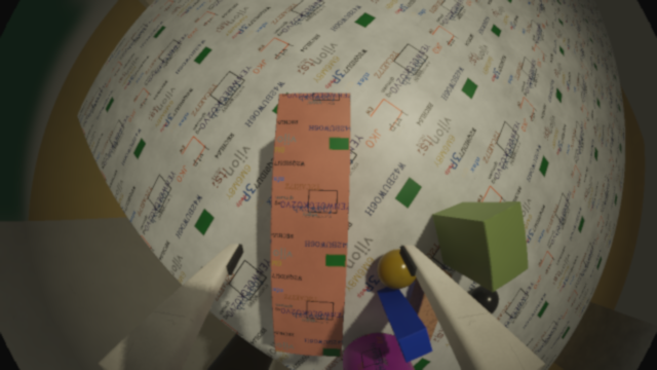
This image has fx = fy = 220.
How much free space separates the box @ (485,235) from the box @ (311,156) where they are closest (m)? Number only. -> 0.093
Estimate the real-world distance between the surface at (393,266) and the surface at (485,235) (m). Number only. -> 0.084
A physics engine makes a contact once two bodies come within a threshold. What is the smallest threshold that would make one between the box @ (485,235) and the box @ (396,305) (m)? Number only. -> 0.058
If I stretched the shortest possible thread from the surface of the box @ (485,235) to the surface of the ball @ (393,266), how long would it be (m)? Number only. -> 0.035
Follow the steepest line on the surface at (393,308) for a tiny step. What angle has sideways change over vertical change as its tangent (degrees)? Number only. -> 0
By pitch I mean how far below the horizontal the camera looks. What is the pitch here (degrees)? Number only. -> 86
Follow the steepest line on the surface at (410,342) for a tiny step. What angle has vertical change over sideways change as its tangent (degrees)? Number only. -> 1
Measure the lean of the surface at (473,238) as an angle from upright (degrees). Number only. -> 0
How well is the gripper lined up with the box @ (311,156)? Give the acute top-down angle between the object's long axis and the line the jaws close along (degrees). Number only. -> 89
